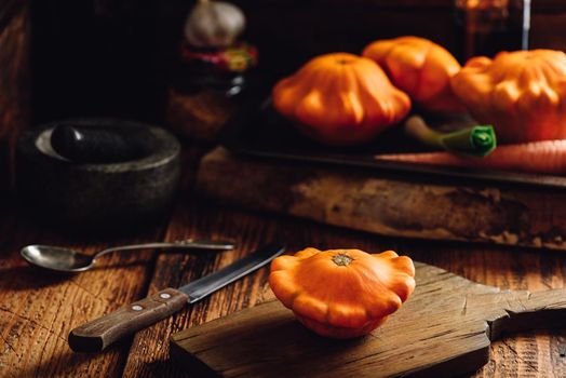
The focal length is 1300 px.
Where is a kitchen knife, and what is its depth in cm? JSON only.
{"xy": [164, 302], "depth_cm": 108.0}
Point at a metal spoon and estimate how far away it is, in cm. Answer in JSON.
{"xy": [88, 261], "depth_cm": 116.8}
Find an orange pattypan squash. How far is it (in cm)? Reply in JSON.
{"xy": [342, 288], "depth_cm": 98.3}
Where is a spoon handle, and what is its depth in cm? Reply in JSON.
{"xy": [173, 246], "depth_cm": 119.9}
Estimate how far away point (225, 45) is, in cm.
143.9
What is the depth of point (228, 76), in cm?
143.4
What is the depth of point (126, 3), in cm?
139.7
